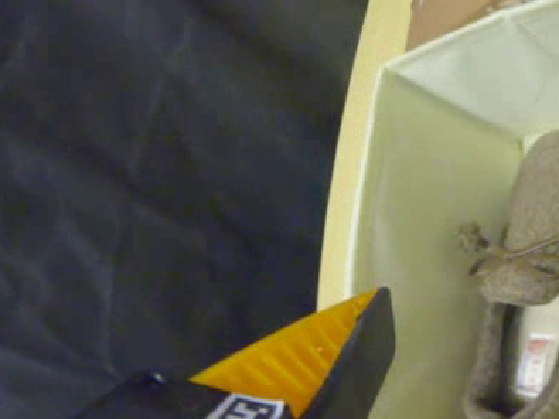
Operator: How far off is the spot at (545, 140) from whoever took this picture? Round it.
Robot: 0.27 m
Operator: Estimate the camera's range to the storage box at pixel (445, 159). Round it.
Robot: 0.30 m
Operator: Looking at this photo, is the spot at (348, 203) or the spot at (454, 251) farther from where the picture was taken?
Robot: the spot at (348, 203)
Operator: So how far is the storage box at pixel (445, 159) from the spot at (454, 251)? Round it.
Robot: 0.07 m
Operator: camera distance: the spot at (176, 371) less than the spot at (326, 256)?
Robot: no
